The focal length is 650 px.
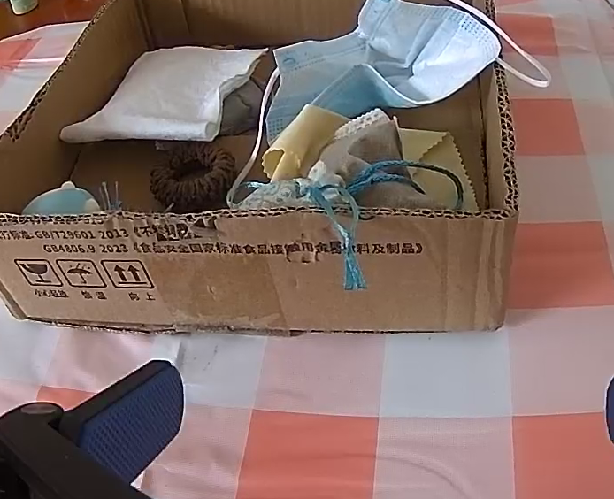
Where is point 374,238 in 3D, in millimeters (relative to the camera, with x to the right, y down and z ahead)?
(26, -4, 250)

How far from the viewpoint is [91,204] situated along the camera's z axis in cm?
31.3

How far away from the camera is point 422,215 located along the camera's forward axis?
240 mm

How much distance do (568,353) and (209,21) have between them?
337 millimetres

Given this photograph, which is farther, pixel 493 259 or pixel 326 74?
pixel 326 74

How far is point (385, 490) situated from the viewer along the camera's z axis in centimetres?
25.1

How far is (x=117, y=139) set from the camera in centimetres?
35.9

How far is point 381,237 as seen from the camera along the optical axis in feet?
0.816

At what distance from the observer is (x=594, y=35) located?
45.1 centimetres

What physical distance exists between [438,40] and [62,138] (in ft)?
0.733

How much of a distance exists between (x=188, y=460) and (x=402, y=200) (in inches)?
5.77

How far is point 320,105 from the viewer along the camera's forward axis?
36.1 centimetres

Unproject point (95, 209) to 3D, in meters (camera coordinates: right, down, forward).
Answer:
(-0.104, -0.019, 0.313)

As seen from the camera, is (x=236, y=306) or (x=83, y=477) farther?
(x=236, y=306)

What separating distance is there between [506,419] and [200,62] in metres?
0.285

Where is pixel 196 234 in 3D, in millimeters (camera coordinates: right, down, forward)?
(-44, -6, 260)

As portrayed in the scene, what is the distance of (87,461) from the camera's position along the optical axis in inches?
3.05

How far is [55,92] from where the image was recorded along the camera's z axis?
362 mm

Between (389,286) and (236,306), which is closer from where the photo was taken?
(389,286)

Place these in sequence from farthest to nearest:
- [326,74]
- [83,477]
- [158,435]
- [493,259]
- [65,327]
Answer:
[326,74], [65,327], [493,259], [158,435], [83,477]

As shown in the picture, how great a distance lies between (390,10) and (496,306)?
0.524 ft

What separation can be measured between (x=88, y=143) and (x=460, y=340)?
25.5 centimetres

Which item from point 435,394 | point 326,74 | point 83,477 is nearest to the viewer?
point 83,477
